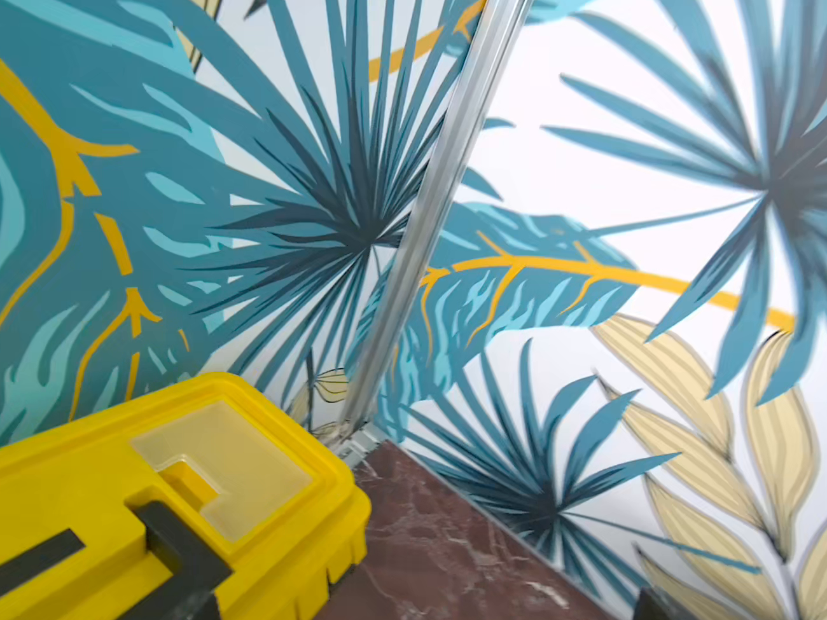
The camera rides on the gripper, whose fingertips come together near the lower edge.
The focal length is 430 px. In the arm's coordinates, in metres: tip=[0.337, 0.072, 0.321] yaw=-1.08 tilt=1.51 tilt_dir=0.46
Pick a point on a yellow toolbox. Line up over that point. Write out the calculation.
Yellow toolbox: pixel (80, 514)
Going straight down, the gripper lands: below the image
Offset right in the image ≈ -0.122 m
Offset up in the image ≈ 0.091 m
Image right, in the arm's axes = (cos(yaw), sin(yaw)) = (cos(-1.08), sin(-1.08)) = (0.471, -0.882)
Image up, in the arm's axes = (-sin(yaw), cos(yaw)) = (0.882, 0.471)
Move = offset right * image right + offset up * image up = -0.122 * (0.471, -0.882) + 0.091 * (0.882, 0.471) = (0.023, 0.150) m
Target = tip + move = (0.337, 0.072) + (0.023, 0.150) = (0.360, 0.222) m
Length of the move = sqrt(0.023^2 + 0.150^2) = 0.152 m
Lined up before moving (within 0.02 m)? 0.152 >= 0.02, so no
